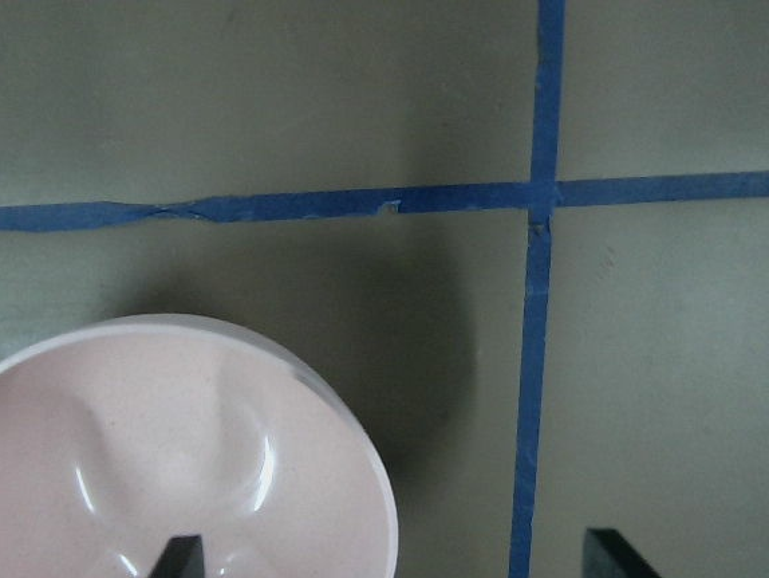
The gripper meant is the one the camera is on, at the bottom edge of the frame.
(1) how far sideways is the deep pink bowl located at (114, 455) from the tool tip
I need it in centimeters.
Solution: left by 10.6cm
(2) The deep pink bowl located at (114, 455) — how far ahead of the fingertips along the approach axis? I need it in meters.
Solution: 0.094m
